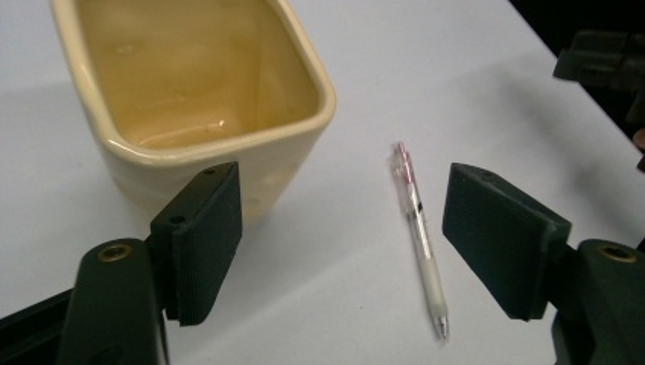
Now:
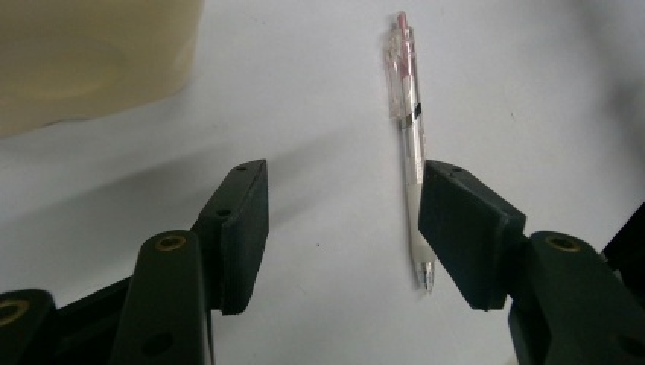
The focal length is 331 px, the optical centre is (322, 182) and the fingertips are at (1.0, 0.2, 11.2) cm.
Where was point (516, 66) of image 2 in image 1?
[490, 165]
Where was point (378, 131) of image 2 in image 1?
[393, 223]
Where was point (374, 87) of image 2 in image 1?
[387, 193]
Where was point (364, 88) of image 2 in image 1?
[380, 195]
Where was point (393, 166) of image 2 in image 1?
[407, 247]
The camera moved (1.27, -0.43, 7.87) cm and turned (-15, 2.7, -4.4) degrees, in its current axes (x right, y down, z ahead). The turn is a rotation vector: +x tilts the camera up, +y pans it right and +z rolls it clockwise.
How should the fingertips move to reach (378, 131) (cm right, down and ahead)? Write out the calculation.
In image 1: (393, 223)
Lens distortion: small
Corrected for the turn = (393, 223) rotated by (15, -2.7, 4.4) degrees = (377, 141)
Disparity in y = 141 - 131 = 10 px
Pixels from centre = 141 - 182 = -41 px
Depth = (focal length * move down - pixels from centre * move ahead) / disparity = (331 * (-0.43) - (-41) * 7.87) / 10 = (-142.33 - (-322.67)) / 10 = 180.34 / 10 = 18.0 cm
Right of the camera = (x - centre x) * depth / focal length = (378 - 322) * 18.0 / 331 = 3.0 cm
Down from the camera = (y - centre y) * depth / focal length = (131 - 182) * 18.0 / 331 = -2.8 cm
Offset = (right, down, depth) - fingertips = (3.0, -2.8, 18.0) - (1.0, 0.2, 11.2) = (2.0, -3.0, 6.8) cm
Between the fingers? no
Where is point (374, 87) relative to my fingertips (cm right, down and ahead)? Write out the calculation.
In image 1: (387, 193)
Lens distortion: small
Corrected for the turn = (387, 193) rotated by (15, -2.7, 4.4) degrees = (375, 110)
Disparity in y = 110 - 87 = 23 px
Pixels from centre = 110 - 182 = -72 px
Depth = (focal length * move down - pixels from centre * move ahead) / disparity = (331 * (-0.43) - (-72) * 7.87) / 23 = (-142.33 - (-566.64)) / 23 = 424.31 / 23 = 18.4 cm
Right of the camera = (x - centre x) * depth / focal length = (374 - 322) * 18.4 / 331 = 2.9 cm
Down from the camera = (y - centre y) * depth / focal length = (87 - 182) * 18.4 / 331 = -5.3 cm
Offset = (right, down, depth) - fingertips = (2.9, -5.3, 18.4) - (1.0, 0.2, 11.2) = (1.9, -5.5, 7.2) cm
Between the fingers? no
